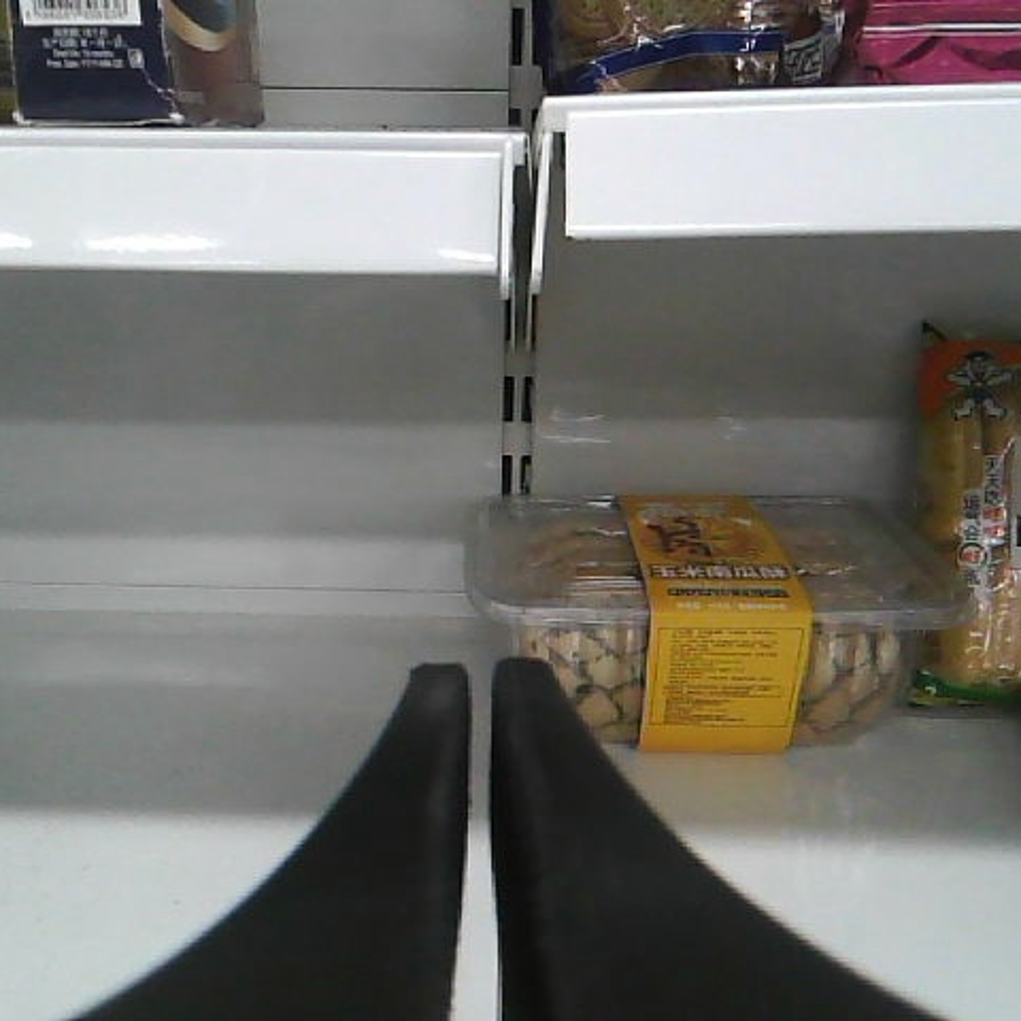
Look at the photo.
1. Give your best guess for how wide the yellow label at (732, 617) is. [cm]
Just about 7.4 centimeters.
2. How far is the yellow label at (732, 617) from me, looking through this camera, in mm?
It's about 486 millimeters away.
